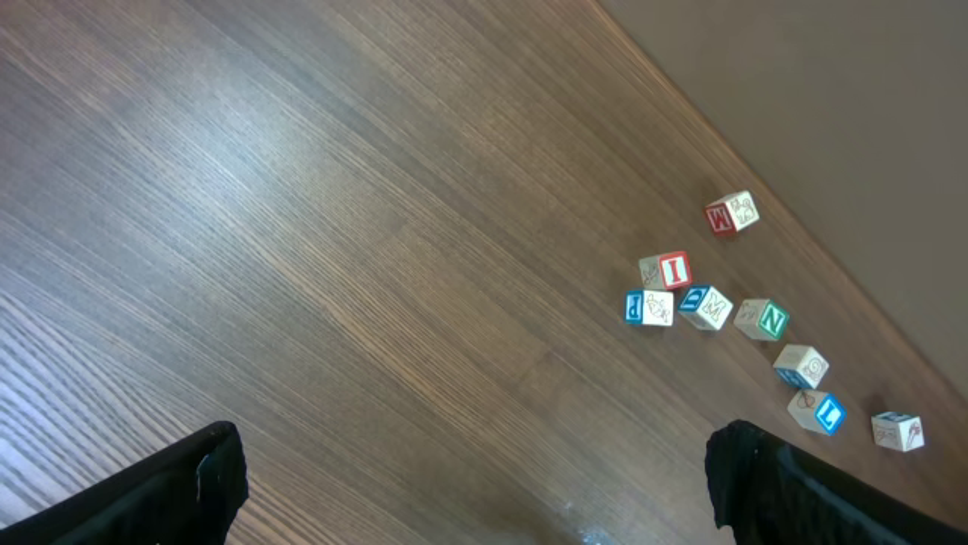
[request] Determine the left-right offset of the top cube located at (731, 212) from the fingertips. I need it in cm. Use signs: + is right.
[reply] +23.0
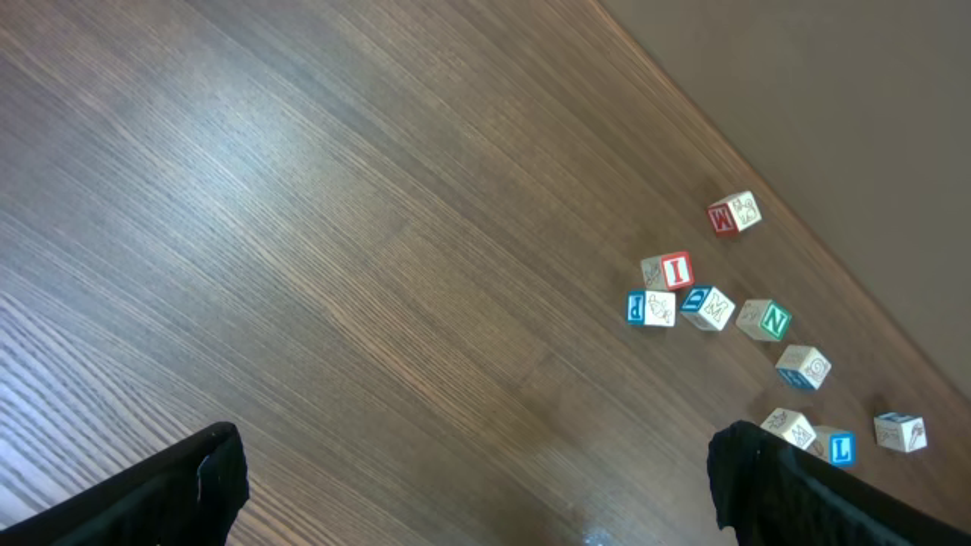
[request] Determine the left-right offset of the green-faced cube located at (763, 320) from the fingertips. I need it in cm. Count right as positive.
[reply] +25.9
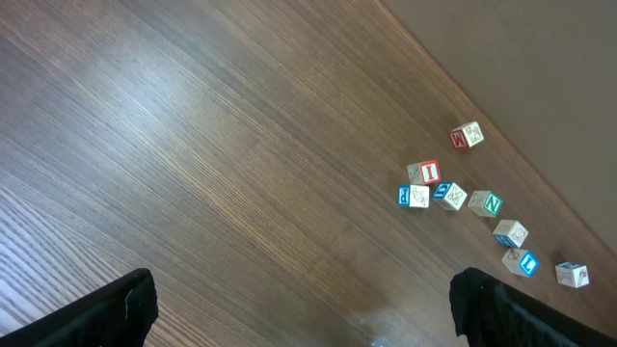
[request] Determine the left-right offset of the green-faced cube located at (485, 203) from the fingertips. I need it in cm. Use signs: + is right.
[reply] +26.0
